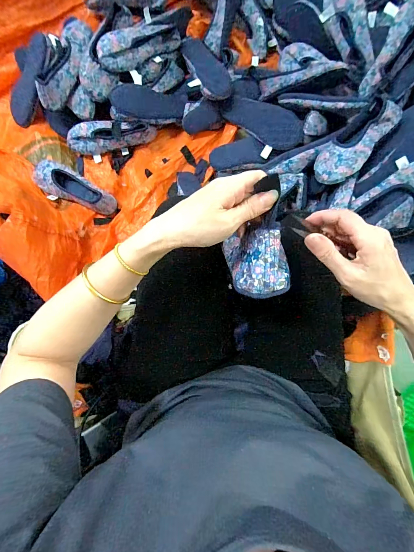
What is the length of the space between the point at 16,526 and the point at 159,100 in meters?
0.975

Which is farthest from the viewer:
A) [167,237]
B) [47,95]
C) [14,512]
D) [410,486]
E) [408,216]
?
[47,95]

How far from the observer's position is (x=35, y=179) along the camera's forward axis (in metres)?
0.809

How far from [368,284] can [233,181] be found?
6.66 inches

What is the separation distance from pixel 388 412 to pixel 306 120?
701mm

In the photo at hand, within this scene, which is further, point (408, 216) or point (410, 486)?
point (408, 216)

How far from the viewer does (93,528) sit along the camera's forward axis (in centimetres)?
18.0

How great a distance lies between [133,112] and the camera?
833mm

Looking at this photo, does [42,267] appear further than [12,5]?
No

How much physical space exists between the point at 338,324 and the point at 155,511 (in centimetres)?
43.0

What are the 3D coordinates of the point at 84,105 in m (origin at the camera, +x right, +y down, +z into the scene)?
(-0.363, -0.503, 0.815)

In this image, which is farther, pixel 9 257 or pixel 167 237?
pixel 9 257

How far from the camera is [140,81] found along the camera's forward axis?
814 millimetres

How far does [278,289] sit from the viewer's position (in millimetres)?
296

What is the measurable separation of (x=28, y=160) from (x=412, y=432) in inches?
50.35

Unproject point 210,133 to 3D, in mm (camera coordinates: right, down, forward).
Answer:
(10, -450, 873)

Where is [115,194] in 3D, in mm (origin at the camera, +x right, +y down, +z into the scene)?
(-285, -253, 856)

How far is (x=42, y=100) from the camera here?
77.6cm

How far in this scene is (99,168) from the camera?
0.860 m

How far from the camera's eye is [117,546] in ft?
0.565

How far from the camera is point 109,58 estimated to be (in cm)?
76.1

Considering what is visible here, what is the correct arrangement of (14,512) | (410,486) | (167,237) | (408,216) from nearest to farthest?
(14,512), (167,237), (410,486), (408,216)

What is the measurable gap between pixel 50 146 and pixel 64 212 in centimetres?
22.9
